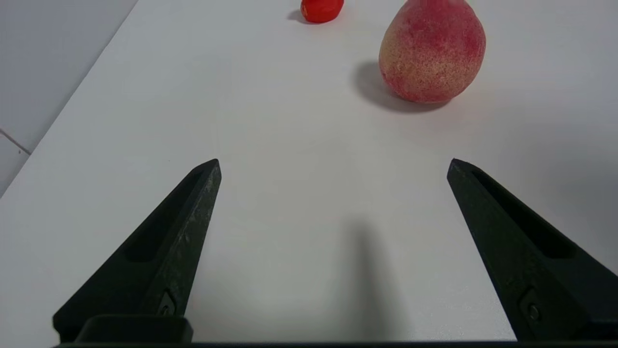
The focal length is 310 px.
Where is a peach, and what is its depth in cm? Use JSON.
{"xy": [431, 50], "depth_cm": 20.8}
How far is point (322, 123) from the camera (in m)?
0.255
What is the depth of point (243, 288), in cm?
18.1
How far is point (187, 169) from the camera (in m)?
0.241
